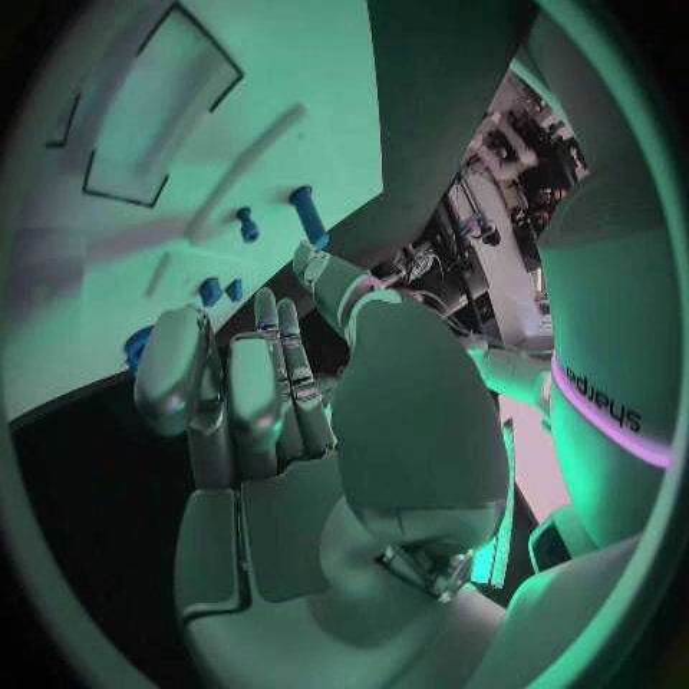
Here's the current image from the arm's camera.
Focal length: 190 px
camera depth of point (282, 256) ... 23.3 cm
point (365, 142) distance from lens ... 13.2 cm
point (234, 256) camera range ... 16.7 cm
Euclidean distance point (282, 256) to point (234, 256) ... 7.5 cm
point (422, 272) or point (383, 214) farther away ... point (422, 272)
